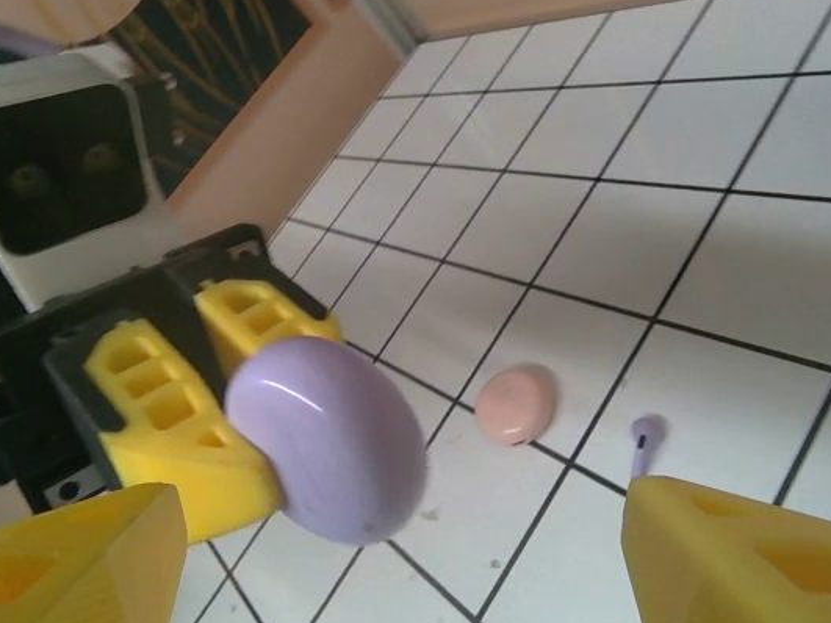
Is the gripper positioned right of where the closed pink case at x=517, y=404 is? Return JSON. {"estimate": false}
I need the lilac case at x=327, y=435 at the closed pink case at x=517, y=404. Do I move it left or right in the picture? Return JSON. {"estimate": "right"}
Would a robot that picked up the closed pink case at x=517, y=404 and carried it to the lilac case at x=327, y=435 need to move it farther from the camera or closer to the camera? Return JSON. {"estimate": "closer"}
